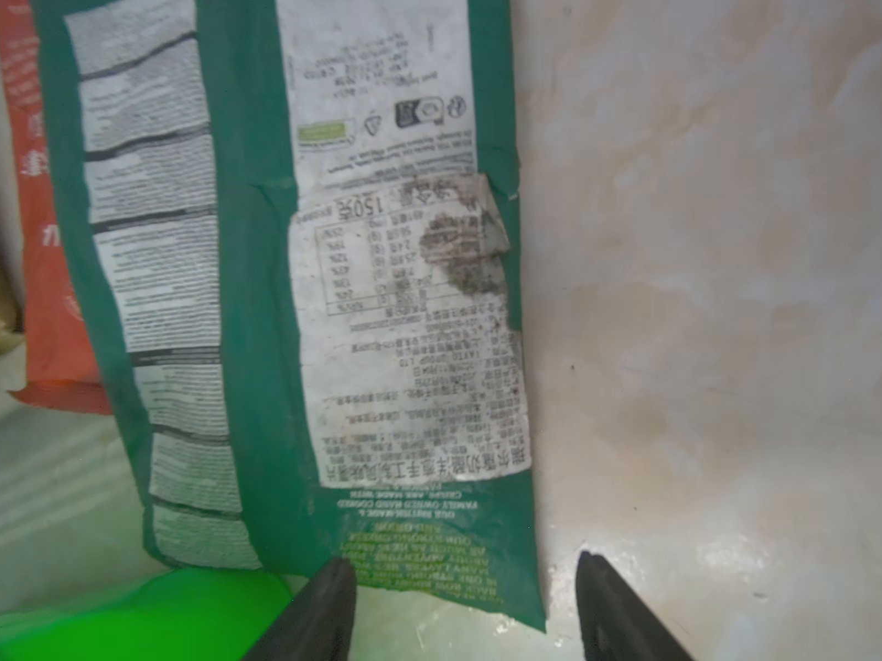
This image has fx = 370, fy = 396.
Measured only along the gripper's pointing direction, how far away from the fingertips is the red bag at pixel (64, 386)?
3.6 inches.
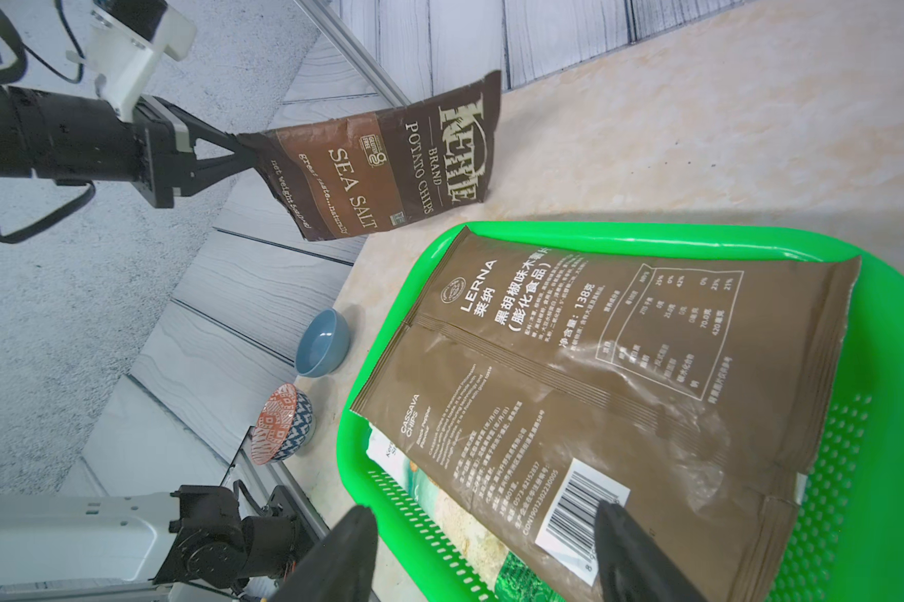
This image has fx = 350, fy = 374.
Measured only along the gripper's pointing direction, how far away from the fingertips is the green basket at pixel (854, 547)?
0.8 inches.
